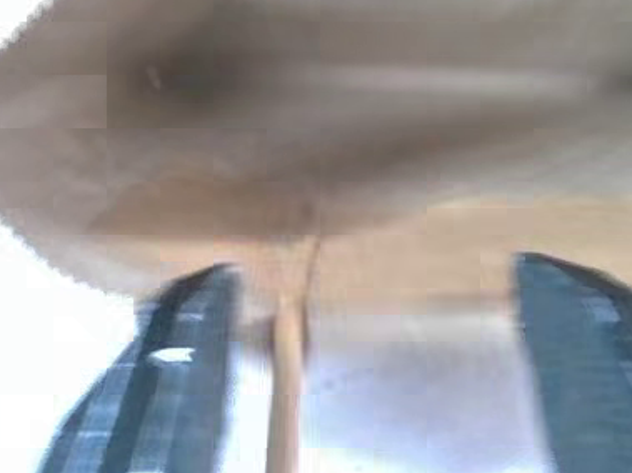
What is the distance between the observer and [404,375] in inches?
4.39

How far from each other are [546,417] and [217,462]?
0.145 feet

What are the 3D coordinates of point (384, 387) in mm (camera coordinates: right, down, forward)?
(12, 26, 113)

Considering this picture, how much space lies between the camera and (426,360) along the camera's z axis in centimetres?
11.2

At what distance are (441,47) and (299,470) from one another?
0.096 m

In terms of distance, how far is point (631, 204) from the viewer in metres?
0.131

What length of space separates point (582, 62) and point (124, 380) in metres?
0.125

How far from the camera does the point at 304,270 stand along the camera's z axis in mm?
122

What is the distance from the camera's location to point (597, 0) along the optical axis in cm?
14.1

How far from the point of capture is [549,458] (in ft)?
0.293

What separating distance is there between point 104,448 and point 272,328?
0.054 m

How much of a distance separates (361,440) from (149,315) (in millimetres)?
58

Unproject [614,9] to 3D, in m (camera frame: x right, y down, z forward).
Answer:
(0.065, -0.050, 0.141)

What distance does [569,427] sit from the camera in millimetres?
82

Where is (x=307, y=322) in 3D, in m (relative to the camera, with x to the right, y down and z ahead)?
(-0.001, 0.015, 0.116)

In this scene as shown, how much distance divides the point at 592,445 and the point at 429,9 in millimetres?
101

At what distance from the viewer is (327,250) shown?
0.125 m

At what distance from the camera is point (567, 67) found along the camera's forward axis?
14.8 cm
